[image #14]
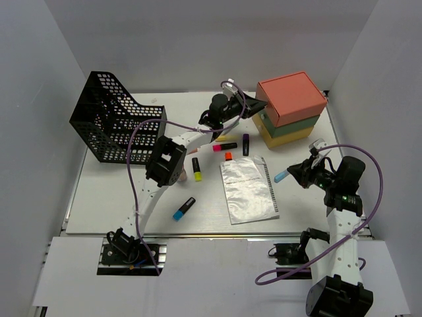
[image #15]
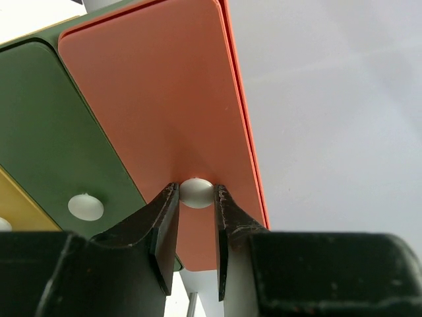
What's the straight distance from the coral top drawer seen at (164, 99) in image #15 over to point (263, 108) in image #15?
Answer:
42.7cm
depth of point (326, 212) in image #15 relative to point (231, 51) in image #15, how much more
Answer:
47.2cm
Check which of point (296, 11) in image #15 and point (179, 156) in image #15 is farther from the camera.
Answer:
point (296, 11) in image #15
